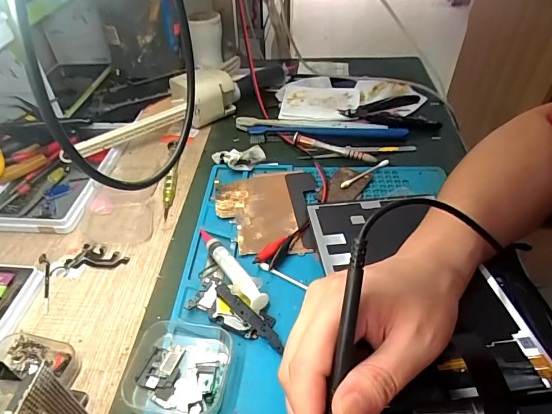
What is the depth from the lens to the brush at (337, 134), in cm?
46.1
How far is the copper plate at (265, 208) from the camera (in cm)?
36.9
